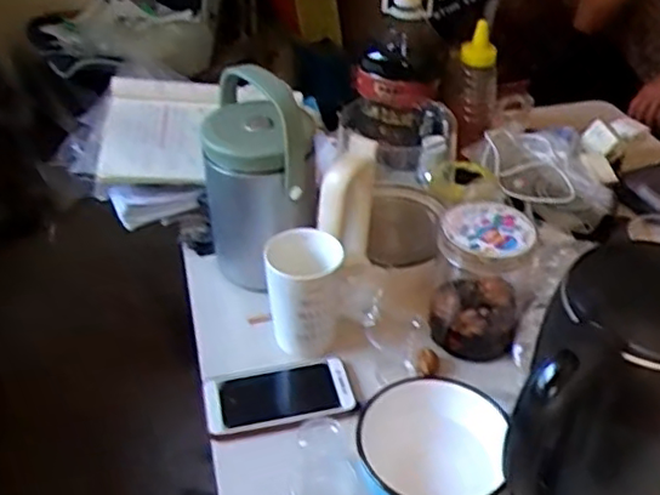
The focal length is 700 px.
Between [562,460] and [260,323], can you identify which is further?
[260,323]

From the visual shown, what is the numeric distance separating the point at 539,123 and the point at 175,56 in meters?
0.96

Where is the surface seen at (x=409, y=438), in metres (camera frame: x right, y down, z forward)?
(0.077, 0.186, 0.680)

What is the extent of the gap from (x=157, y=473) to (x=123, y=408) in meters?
0.14

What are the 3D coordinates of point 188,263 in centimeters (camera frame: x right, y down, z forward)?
(-18.3, 2.1, 90.3)

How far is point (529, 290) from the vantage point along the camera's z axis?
2.551ft

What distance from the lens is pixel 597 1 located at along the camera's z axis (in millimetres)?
1387

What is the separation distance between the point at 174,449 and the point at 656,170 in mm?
872

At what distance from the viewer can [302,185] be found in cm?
81.3

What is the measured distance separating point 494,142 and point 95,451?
0.80 m

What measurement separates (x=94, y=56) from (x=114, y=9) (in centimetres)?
51.0

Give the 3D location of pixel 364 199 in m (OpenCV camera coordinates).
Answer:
(0.041, -0.056, 0.819)

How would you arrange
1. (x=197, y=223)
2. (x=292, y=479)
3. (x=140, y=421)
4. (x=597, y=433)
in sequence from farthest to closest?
(x=140, y=421) → (x=197, y=223) → (x=292, y=479) → (x=597, y=433)

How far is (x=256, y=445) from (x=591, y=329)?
35.1cm

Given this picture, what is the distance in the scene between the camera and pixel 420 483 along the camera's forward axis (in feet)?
2.27

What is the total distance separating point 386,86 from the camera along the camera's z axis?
3.431 feet

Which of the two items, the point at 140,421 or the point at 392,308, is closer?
the point at 392,308

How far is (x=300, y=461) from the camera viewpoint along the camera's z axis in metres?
0.65

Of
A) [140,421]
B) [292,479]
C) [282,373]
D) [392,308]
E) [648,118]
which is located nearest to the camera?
[292,479]

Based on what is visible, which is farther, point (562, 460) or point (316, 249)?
point (316, 249)

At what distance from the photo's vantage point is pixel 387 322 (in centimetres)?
81.6

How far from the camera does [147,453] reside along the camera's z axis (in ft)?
3.76

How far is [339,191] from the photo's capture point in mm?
792
